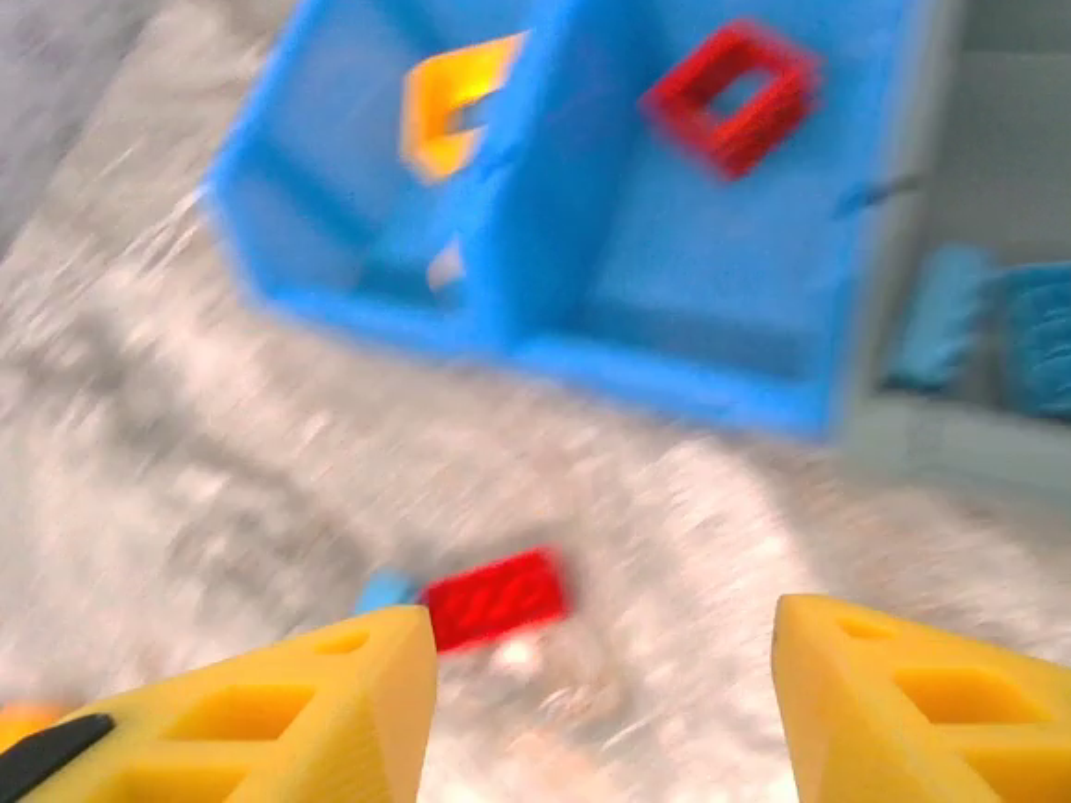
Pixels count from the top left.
Quick check: is the red lego at pixel (742, 49) less than 10 cm wide? Reply YES or NO.
YES.
Considering only the image's vertical axis, to reach the red lego at pixel (742, 49), which way does the blue brick at pixel (1062, 376) need to move?
Up.
Going by the photo, to move the blue brick at pixel (1062, 376) to where the red lego at pixel (742, 49) is, would you go right or left?
Left.
